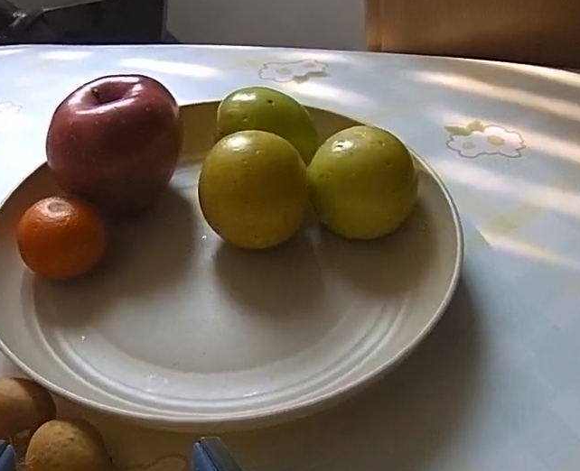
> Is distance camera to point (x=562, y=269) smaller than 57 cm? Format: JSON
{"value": true}
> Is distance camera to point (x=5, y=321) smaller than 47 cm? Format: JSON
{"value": true}
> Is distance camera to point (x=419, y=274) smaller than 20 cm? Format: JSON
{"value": false}
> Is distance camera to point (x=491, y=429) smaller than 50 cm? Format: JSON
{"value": true}
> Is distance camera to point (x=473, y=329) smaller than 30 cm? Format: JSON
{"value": true}
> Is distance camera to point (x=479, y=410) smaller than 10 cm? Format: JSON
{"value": false}
